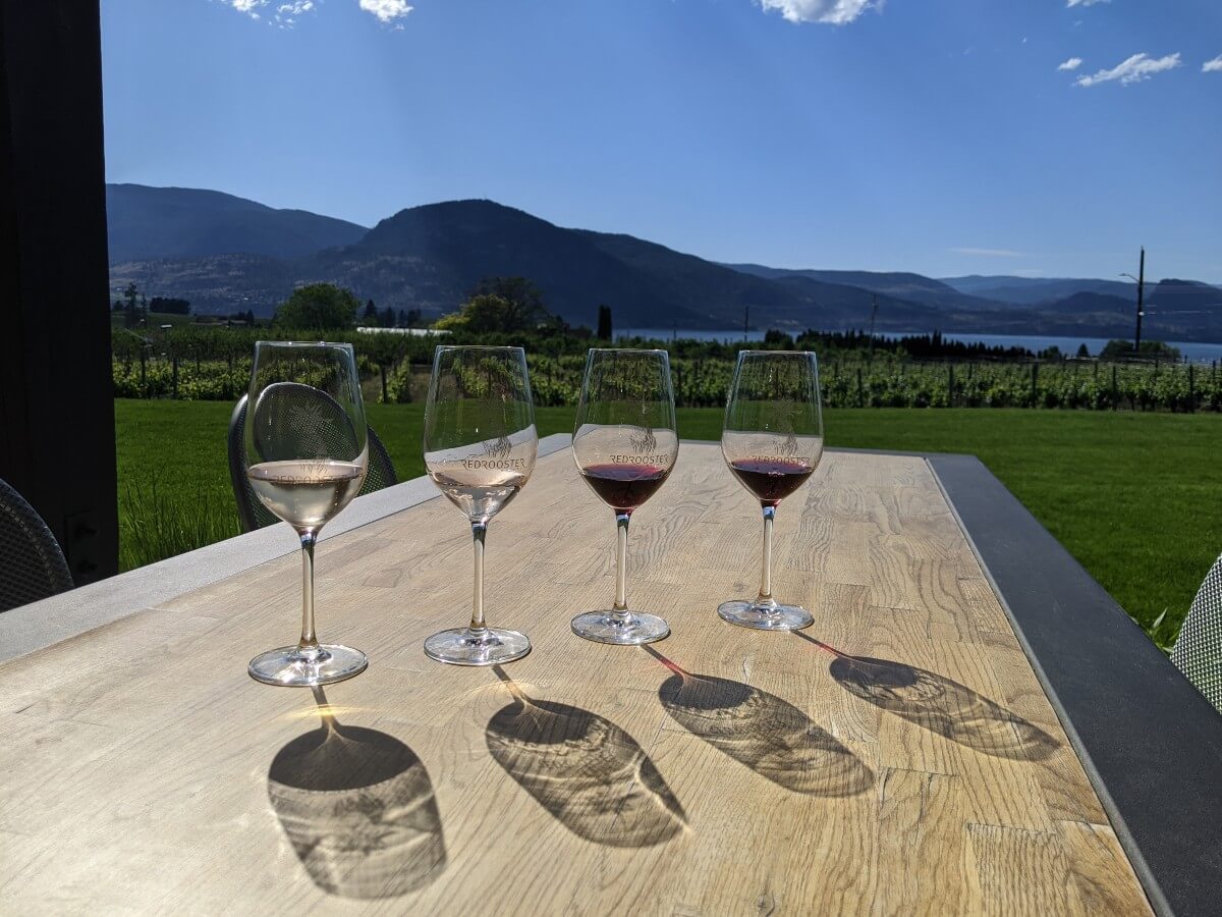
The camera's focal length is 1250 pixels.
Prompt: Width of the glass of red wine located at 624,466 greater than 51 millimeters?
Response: yes

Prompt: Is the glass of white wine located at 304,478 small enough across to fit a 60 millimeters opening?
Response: no

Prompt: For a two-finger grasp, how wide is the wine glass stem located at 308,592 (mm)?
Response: 7

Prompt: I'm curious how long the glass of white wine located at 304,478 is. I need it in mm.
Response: 218

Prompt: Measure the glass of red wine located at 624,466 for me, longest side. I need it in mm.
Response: 209

